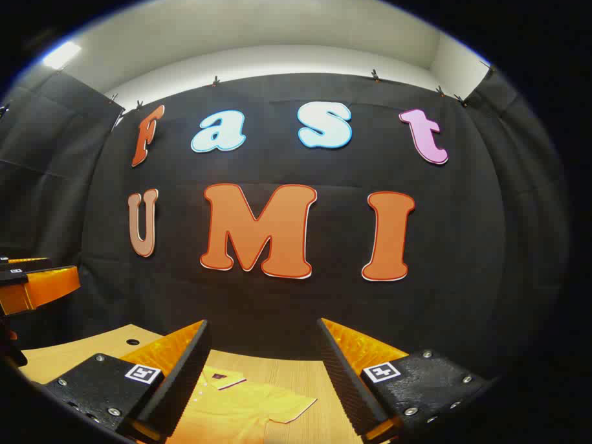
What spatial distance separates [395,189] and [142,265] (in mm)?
929

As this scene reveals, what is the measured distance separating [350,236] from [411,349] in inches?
22.48

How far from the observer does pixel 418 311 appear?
0.56 meters

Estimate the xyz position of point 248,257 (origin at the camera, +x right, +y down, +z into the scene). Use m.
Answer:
(-0.139, 0.118, 0.590)

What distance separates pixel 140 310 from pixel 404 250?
99.9 cm

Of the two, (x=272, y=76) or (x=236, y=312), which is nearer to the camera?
(x=236, y=312)

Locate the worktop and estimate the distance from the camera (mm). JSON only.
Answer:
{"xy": [291, 375], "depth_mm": 477}

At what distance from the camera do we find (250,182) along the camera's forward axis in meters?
0.61

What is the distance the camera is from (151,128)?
2.106 ft

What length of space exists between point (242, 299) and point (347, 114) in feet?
2.58

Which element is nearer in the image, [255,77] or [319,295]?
[319,295]

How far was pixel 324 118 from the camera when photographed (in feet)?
2.07

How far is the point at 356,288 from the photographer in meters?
0.57

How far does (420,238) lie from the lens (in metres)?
0.58

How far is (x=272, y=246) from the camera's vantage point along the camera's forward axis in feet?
1.93

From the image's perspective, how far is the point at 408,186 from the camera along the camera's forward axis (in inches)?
23.37

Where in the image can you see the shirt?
(233, 414)

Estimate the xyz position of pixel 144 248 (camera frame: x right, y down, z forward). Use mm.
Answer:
(-551, 106, 607)
